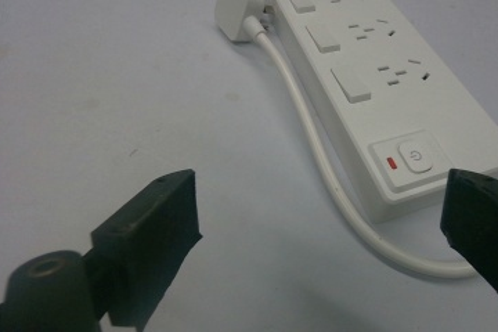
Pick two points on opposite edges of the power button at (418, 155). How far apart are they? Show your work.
Actual size ≈ 1.4 cm
Opposite edges: (403, 159), (428, 153)
Apparent size = sqrt((428 - 403)^2 + (159 - 153)^2) = 26 px
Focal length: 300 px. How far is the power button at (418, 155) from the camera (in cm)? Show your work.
Distance = focal length * actual size / apparent size = 300 * 1.4 / 26 = 16.2 cm
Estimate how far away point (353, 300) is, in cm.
14.0
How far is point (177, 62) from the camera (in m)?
0.21
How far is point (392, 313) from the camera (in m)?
0.14
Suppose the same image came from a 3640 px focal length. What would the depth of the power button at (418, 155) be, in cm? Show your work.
Distance = focal length * actual size / apparent size = 3640 * 1.4 / 26 = 196.0 cm
